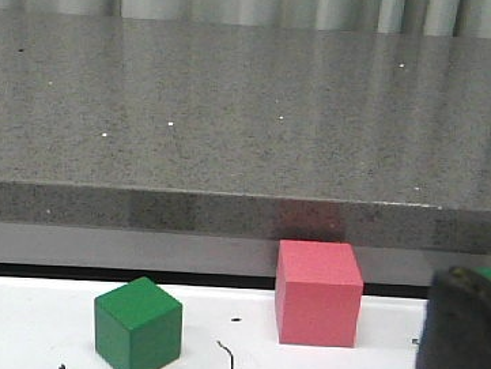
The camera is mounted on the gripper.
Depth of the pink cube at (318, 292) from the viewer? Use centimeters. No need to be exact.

51 cm

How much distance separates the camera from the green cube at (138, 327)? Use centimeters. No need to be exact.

47 cm

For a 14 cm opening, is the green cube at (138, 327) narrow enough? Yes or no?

yes

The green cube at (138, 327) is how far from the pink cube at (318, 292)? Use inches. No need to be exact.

6 in

